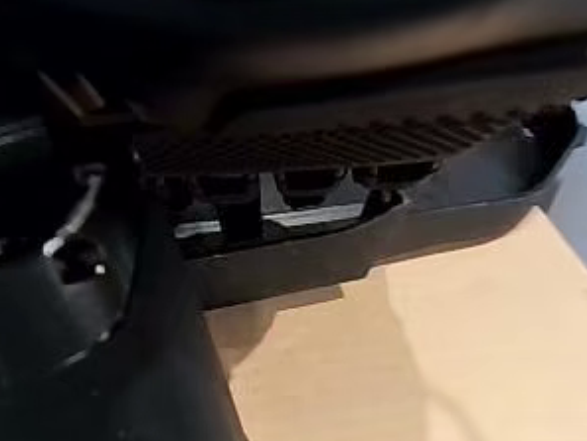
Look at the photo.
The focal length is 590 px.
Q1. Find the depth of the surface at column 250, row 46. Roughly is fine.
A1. 0.05 m.

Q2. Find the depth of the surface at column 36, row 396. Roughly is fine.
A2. 0.06 m.

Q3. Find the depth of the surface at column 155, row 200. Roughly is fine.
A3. 0.07 m.

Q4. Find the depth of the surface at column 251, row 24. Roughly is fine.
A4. 0.05 m.

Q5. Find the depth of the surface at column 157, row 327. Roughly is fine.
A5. 0.06 m.

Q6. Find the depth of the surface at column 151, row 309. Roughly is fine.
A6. 0.06 m.

